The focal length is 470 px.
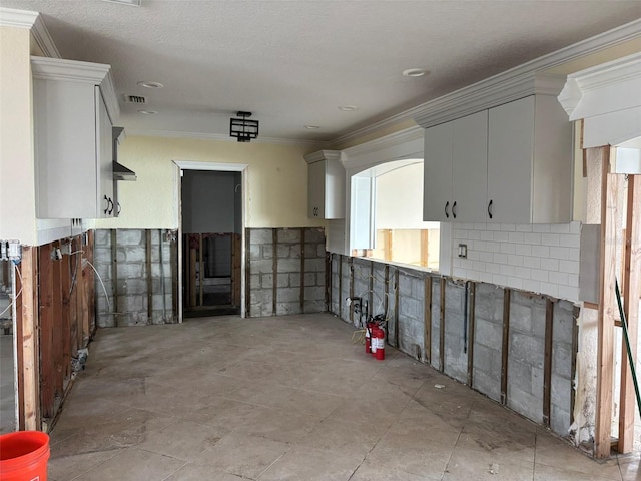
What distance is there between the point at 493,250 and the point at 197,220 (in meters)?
5.47

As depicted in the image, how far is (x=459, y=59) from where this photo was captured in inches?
130

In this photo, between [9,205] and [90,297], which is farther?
[90,297]

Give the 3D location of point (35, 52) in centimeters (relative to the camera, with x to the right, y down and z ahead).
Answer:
(-173, -114, 283)

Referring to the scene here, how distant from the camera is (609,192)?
116 inches

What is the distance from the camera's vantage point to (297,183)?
23.5ft

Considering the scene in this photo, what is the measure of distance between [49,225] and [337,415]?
2.51 metres

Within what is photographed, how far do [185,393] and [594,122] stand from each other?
3761 mm

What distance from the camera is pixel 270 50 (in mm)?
3137

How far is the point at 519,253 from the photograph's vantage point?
366cm

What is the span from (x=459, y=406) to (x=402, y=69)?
273 centimetres

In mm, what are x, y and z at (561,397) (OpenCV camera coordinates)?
(1700, 1106, 3293)

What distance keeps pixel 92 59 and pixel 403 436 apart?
3.52 metres

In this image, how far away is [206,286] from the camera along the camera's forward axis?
940 cm

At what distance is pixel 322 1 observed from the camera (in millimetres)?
2389

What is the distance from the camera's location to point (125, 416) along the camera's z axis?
3.63 meters

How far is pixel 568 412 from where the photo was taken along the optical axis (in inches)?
127

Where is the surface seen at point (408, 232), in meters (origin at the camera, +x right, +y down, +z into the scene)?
(1.37, -0.12, 7.29)

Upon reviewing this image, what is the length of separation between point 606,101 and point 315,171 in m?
4.39

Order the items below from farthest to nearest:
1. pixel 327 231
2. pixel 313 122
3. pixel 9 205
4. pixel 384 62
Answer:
pixel 327 231
pixel 313 122
pixel 384 62
pixel 9 205

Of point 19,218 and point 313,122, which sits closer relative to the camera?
point 19,218

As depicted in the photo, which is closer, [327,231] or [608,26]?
[608,26]

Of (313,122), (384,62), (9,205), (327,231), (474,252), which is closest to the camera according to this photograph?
(9,205)
